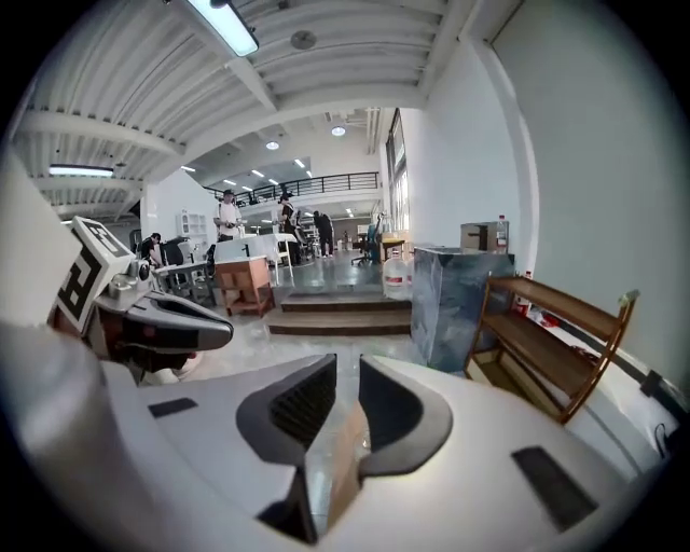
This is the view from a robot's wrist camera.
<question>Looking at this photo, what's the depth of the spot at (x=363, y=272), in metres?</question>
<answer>Approximately 2.964 metres.</answer>
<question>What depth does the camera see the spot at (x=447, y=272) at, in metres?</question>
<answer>Approximately 0.803 metres.</answer>
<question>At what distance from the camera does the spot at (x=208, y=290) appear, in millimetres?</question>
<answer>Approximately 2335 millimetres.</answer>
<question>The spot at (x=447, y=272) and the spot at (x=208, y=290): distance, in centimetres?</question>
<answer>Approximately 334.7 centimetres.</answer>
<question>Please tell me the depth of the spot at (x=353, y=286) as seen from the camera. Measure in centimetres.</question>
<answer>Approximately 221.4 centimetres.</answer>
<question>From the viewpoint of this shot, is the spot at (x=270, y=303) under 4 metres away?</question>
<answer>Yes.</answer>
